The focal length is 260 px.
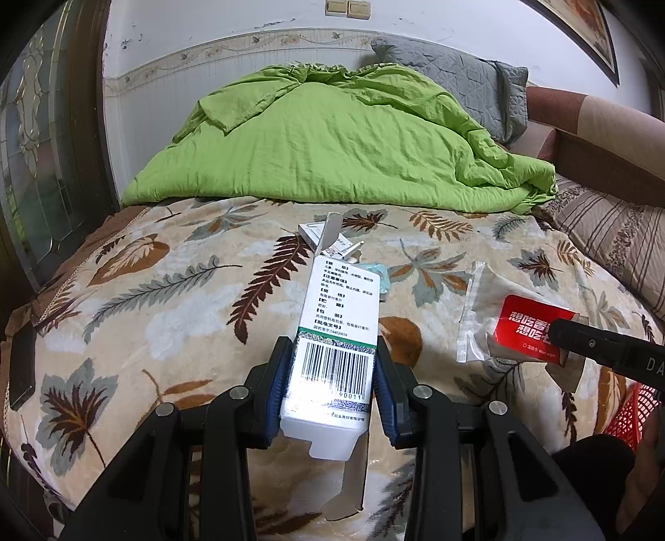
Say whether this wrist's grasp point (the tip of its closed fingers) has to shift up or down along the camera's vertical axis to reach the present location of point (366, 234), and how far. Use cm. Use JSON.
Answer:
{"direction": "up", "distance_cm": 10.9}

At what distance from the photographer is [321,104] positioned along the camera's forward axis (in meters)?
0.593

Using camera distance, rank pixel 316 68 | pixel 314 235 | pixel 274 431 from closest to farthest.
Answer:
1. pixel 274 431
2. pixel 314 235
3. pixel 316 68

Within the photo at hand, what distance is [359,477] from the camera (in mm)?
80

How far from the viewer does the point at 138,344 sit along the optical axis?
0.675 feet

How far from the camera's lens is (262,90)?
1.805 feet

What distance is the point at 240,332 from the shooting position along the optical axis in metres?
0.236

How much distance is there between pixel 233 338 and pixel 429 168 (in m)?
0.641

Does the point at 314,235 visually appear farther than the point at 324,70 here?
No

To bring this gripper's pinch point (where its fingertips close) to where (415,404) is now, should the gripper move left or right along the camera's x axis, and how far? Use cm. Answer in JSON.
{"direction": "right", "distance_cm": 2.8}

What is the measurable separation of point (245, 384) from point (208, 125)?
0.723 meters

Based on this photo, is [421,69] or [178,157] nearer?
[178,157]

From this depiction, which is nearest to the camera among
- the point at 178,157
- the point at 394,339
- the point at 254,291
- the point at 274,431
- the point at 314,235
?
the point at 274,431

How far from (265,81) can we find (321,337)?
0.790 metres

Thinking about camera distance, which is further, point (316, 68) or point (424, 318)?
point (316, 68)

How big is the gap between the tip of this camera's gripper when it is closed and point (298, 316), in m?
0.137

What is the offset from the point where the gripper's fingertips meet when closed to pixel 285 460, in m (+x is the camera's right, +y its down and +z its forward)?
(-0.031, 0.091, 0.010)

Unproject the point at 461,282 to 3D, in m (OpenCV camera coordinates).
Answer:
(0.180, 0.007, 0.323)

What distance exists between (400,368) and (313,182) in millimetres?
513

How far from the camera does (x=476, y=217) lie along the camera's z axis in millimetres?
546

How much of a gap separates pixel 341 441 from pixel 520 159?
2.632 ft

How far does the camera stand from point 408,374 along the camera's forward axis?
3.51 inches

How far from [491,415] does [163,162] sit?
765 millimetres

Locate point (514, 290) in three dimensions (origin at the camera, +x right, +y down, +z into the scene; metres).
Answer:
(0.127, 0.009, 0.144)

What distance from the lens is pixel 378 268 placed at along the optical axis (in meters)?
0.311

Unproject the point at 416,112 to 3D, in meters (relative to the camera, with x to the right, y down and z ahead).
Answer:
(0.268, -0.515, 0.648)

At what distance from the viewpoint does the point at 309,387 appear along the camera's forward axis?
0.087 metres
